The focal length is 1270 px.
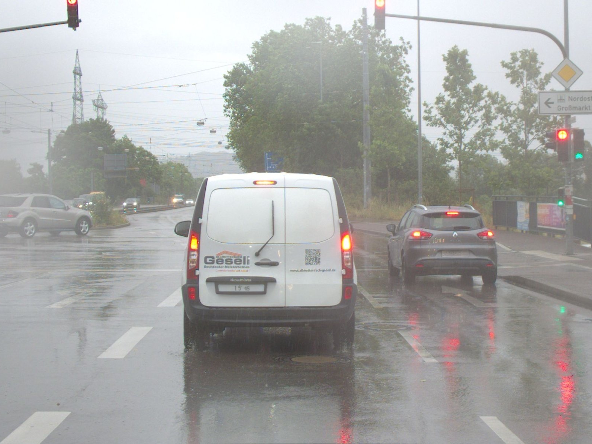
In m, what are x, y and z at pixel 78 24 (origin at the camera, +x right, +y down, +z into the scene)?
(-5.43, -4.90, 31.71)

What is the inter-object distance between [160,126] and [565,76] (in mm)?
21458

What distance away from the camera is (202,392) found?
12156 millimetres

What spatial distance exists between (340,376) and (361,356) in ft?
0.96

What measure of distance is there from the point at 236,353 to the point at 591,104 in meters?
21.5

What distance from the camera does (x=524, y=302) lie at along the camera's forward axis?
3202 cm

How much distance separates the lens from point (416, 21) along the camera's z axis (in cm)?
3229

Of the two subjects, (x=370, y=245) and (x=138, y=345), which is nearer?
(x=370, y=245)

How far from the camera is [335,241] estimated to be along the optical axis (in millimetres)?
12346

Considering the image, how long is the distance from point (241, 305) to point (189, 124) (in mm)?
1798

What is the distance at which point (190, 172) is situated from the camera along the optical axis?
12259 mm

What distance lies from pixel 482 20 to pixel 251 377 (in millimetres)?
21536

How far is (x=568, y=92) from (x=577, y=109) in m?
0.47

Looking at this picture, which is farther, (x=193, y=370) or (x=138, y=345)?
(x=138, y=345)

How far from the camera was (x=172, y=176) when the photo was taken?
12299mm

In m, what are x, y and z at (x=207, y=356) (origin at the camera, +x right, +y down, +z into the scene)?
(-0.86, 1.30, 12.34)

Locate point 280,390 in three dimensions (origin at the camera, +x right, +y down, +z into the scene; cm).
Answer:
(-12, 134, 1013)

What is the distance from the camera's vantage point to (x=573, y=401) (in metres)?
32.1

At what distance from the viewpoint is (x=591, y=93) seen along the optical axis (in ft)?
104

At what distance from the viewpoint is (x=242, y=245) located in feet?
40.3
